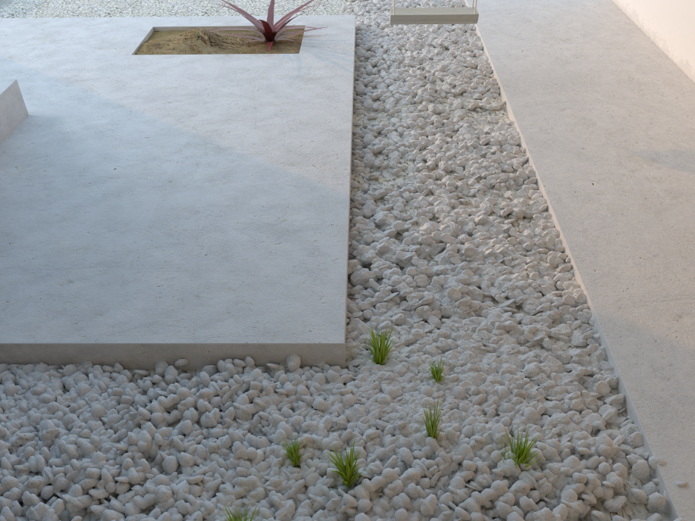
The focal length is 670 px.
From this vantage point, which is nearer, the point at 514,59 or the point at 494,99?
the point at 494,99

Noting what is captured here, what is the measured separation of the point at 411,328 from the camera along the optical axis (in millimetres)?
2224

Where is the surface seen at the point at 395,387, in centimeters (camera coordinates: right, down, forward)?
(14, 38, 197)

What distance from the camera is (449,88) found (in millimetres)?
3898

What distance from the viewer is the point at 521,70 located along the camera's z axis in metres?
4.03

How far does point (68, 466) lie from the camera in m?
1.73

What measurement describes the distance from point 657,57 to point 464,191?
205 centimetres

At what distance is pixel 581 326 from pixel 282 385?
1011mm

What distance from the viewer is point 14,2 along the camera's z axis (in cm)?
558

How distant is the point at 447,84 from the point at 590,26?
4.75 feet

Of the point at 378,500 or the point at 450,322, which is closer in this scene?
the point at 378,500

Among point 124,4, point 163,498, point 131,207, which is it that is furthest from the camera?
point 124,4

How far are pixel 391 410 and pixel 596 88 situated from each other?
8.72ft

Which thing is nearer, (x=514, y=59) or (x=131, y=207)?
(x=131, y=207)

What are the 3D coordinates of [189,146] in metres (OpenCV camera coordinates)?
(-0.73, -0.52, 3.15)

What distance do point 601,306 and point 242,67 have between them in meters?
2.59

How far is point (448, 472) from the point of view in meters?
1.72

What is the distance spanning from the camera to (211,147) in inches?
124

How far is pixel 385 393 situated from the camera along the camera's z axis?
1963mm

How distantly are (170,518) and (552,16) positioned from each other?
4.46 metres

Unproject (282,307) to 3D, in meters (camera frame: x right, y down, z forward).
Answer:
(-0.21, 0.15, 2.18)

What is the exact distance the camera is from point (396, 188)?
3028 millimetres

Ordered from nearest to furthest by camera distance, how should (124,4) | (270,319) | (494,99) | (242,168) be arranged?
(270,319) < (242,168) < (494,99) < (124,4)
